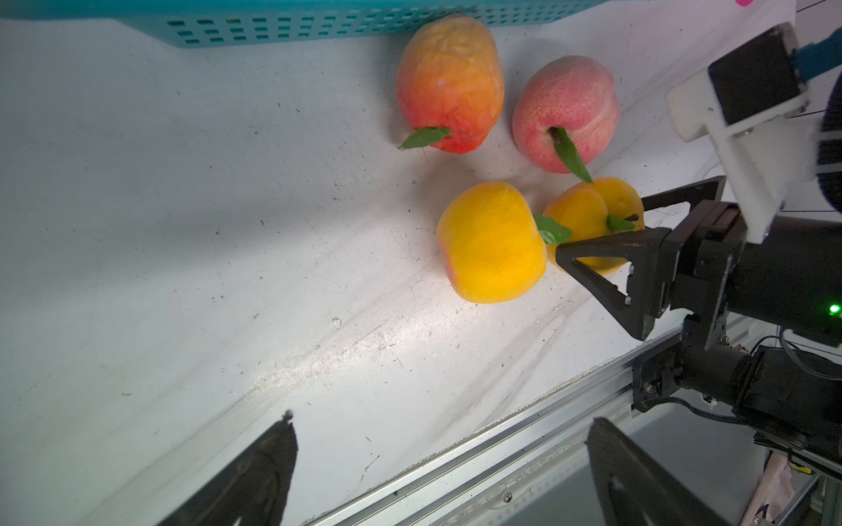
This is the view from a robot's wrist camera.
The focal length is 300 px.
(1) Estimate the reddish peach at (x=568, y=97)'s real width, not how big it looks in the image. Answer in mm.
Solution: About 67 mm across.
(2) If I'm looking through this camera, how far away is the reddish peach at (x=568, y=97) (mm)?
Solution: Depth: 191 mm.
